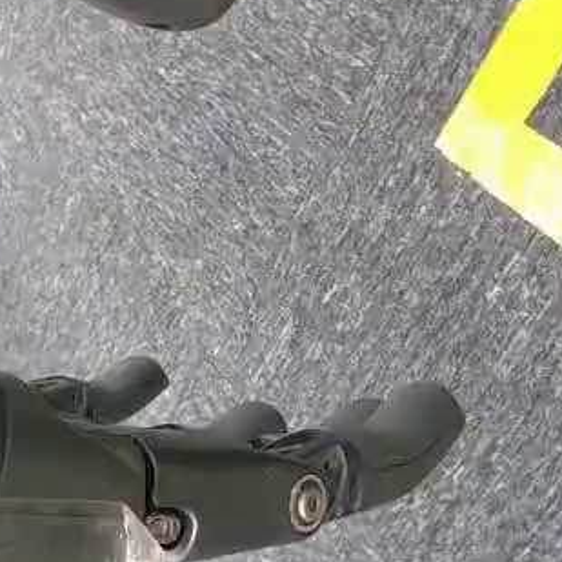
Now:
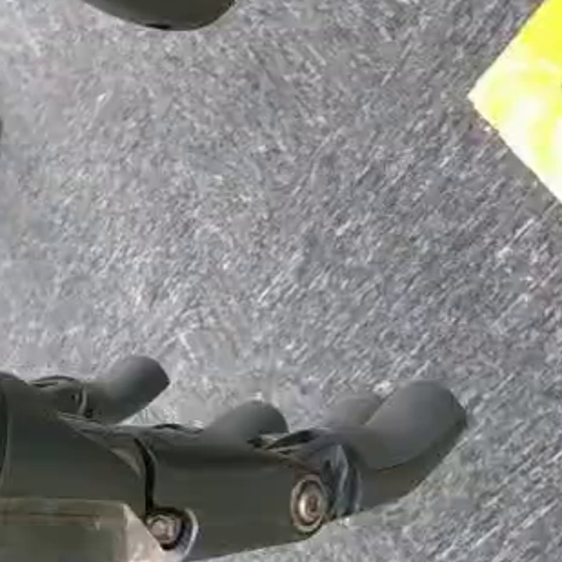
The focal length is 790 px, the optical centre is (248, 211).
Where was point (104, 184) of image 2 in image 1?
[83, 287]
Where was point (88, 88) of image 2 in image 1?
[56, 194]
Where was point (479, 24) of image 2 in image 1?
[435, 75]
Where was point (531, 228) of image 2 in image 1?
[518, 263]
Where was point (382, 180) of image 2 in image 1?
[363, 240]
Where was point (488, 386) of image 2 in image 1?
[501, 431]
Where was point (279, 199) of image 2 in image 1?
[261, 274]
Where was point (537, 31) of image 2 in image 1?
[491, 73]
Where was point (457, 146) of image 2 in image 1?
[432, 194]
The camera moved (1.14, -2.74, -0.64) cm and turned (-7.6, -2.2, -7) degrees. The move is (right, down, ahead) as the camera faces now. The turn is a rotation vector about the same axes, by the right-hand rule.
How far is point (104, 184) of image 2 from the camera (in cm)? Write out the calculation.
In image 1: (83, 287)
Lens distortion: small
Without the rotation = (83, 287) rotated by (7.6, 2.2, 7) degrees = (113, 163)
Parallax in y = 163 - 184 = -21 px
Pixels from centre = 163 - 211 = -48 px
Depth = (focal length * move down - pixels from centre * move ahead) / parallax = (790 * (-2.74) - (-48) * (-0.64)) / (-21) = (-2164.6 - 30.72) / (-21) = -2195.32 / (-21) = 104.5 cm
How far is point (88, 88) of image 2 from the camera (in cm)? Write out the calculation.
In image 1: (56, 194)
Lens distortion: small
Without the rotation = (56, 194) rotated by (7.6, 2.2, 7) degrees = (95, 67)
Parallax in y = 67 - 88 = -21 px
Pixels from centre = 67 - 211 = -144 px
Depth = (focal length * move down - pixels from centre * move ahead) / parallax = (790 * (-2.74) - (-144) * (-0.64)) / (-21) = (-2164.6 - 92.16) / (-21) = -2256.76 / (-21) = 107.5 cm
